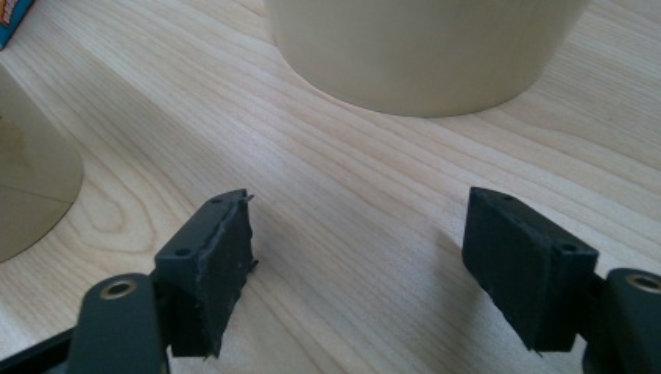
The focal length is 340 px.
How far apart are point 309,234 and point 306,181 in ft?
0.066

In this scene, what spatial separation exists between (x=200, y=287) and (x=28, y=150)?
0.078 metres

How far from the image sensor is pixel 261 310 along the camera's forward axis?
0.097 metres

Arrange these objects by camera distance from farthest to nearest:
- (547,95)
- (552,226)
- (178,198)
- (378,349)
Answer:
(547,95) → (178,198) → (378,349) → (552,226)

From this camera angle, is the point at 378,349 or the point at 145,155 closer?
the point at 378,349

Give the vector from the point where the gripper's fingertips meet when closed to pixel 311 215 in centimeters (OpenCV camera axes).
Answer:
(-1.5, 0.1, 0.0)

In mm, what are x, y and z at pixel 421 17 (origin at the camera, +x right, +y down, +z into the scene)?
(27, -50, 99)

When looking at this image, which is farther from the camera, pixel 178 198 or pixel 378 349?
pixel 178 198

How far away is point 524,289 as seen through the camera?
0.068 meters

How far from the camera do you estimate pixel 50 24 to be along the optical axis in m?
0.163

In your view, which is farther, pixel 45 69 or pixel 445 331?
pixel 45 69

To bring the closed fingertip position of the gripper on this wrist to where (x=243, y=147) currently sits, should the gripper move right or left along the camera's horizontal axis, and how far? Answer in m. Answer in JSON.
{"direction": "left", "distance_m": 0.041}

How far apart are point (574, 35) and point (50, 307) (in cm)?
23.3

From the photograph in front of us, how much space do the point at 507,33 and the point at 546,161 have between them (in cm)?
4.9

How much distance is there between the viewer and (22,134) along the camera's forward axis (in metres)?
0.095

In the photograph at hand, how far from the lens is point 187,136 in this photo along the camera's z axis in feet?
0.423

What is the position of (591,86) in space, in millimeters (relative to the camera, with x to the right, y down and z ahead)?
(112, -43, 143)

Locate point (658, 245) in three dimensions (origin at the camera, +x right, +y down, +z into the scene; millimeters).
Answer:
(105, 18, 108)

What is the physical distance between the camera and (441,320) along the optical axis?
9.6 cm

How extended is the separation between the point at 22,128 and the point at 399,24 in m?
0.113

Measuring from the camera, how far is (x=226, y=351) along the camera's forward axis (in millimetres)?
92

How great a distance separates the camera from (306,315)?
0.097m

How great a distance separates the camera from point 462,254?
104 millimetres

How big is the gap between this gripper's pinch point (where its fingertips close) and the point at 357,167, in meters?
0.019

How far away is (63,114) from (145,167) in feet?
0.156

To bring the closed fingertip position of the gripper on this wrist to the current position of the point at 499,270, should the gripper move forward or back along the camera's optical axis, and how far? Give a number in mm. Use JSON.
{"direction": "back", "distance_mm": 36}

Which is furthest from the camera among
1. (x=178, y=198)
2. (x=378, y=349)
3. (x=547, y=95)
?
(x=547, y=95)
